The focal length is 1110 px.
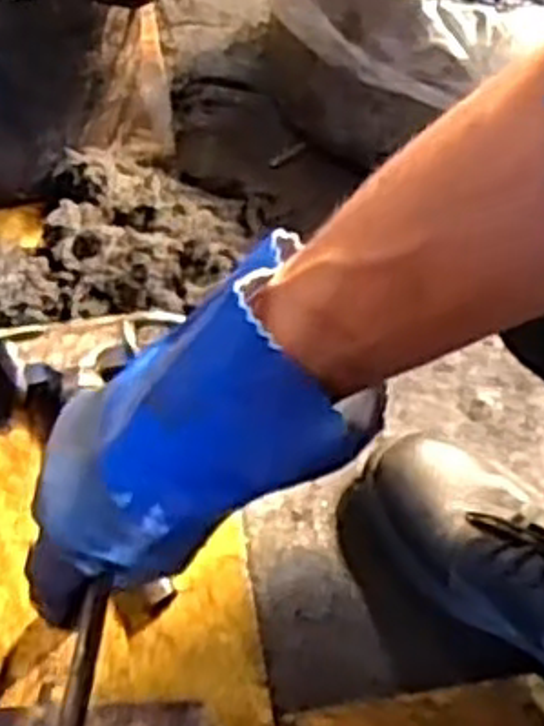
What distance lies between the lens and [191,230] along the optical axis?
34.48 inches

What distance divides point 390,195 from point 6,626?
1.517 ft

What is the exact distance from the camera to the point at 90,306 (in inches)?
33.50

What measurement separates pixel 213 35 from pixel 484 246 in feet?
2.428

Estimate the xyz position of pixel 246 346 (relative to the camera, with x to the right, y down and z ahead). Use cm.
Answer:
(-1.1, -0.7, 45.5)

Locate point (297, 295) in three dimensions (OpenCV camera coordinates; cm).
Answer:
(1.0, -2.7, 44.7)

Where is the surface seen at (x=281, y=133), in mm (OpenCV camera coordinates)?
(8, -210, 1007)

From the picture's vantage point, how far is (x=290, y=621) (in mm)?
762

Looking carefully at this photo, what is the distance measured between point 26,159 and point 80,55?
10.7 cm

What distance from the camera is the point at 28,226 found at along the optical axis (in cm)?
92.9

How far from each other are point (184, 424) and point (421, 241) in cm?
13.3

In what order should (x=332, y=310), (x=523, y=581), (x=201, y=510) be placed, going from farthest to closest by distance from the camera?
(x=523, y=581), (x=201, y=510), (x=332, y=310)

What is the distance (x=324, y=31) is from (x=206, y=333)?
0.470m

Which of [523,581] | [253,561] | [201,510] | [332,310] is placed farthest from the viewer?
[253,561]

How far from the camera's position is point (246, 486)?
48.2 centimetres

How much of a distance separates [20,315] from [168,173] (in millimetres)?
188

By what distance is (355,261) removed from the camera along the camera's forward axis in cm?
43.2

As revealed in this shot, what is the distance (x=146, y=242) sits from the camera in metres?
0.852

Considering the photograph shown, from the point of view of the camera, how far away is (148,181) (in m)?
0.915

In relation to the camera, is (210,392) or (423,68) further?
(423,68)

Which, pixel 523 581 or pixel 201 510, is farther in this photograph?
pixel 523 581

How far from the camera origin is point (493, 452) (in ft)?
2.790

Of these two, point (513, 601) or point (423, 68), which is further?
point (423, 68)
